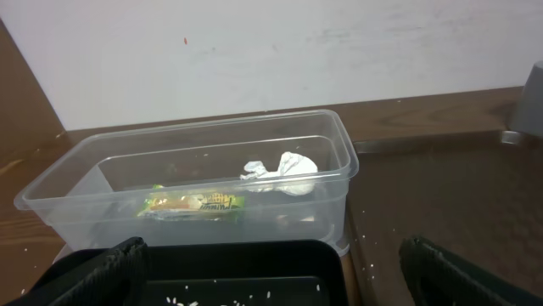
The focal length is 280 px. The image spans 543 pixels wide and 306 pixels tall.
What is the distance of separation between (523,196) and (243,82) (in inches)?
19.27

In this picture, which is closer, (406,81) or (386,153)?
(386,153)

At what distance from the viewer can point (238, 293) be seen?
0.259 m

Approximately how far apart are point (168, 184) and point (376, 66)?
0.462m

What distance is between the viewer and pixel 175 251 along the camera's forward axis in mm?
265

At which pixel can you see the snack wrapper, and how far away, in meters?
[193, 202], 0.241 meters

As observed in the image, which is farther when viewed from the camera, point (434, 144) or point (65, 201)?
point (434, 144)

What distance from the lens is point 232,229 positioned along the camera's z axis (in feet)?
0.855

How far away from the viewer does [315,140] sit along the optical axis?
348 millimetres

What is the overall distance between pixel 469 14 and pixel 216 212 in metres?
0.595

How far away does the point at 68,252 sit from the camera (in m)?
0.308

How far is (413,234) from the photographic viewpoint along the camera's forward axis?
0.958 feet

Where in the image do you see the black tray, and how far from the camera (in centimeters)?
[247, 256], 26.3 centimeters

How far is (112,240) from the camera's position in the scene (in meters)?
0.272

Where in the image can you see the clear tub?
(339, 161)

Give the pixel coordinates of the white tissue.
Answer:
[284,173]

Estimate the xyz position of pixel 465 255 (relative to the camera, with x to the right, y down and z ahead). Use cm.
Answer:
(18.5, 9.8, 26.3)

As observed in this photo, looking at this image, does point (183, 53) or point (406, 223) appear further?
point (183, 53)

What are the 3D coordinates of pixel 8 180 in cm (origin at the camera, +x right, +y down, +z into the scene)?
(-48.3, 4.9, 49.7)

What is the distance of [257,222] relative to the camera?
256 mm

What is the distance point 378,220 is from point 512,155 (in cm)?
23.4
